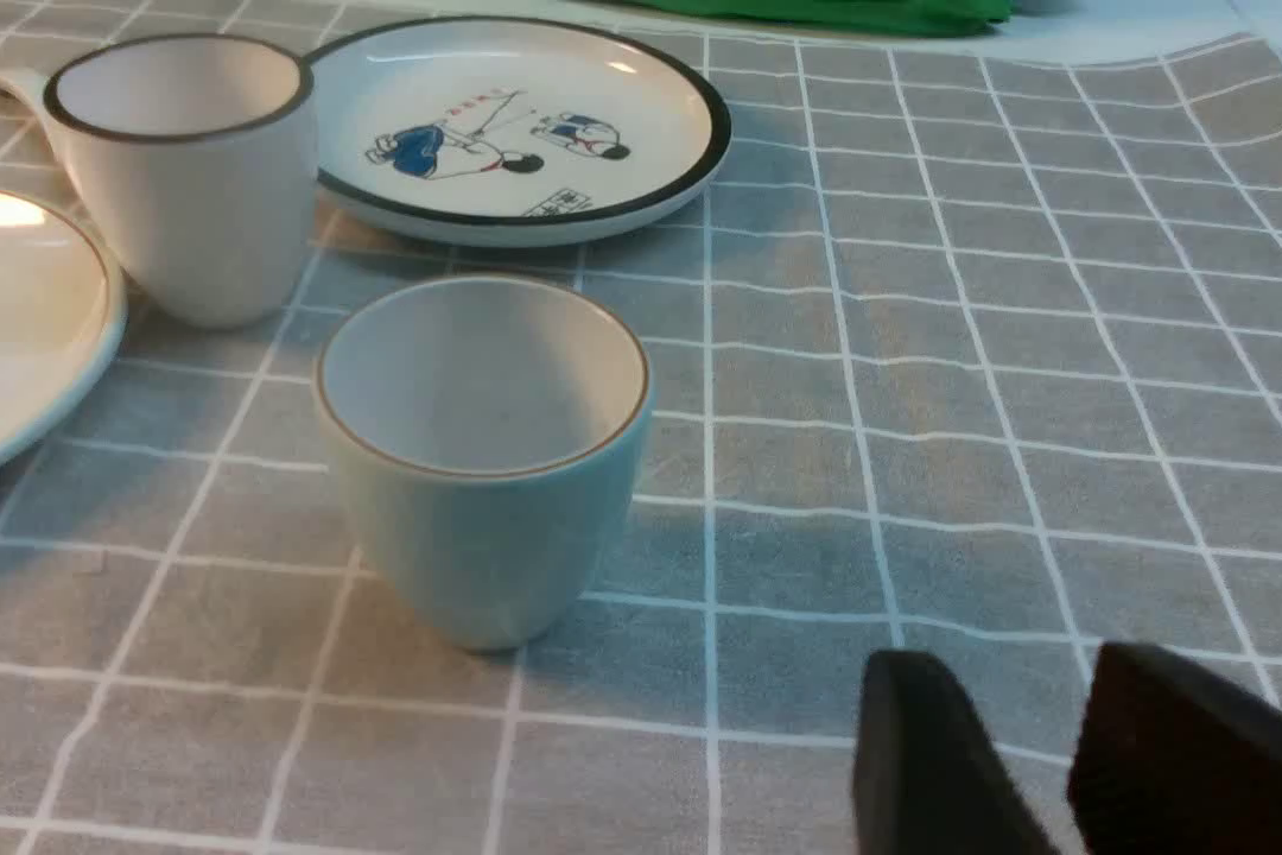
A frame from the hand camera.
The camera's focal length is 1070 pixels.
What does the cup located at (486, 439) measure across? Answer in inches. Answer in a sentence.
The span of the cup located at (486, 439) from edge to edge is 3.0 inches.
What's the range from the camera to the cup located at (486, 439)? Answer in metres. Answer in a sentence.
The estimated depth of the cup located at (486, 439) from the camera is 0.293 metres.
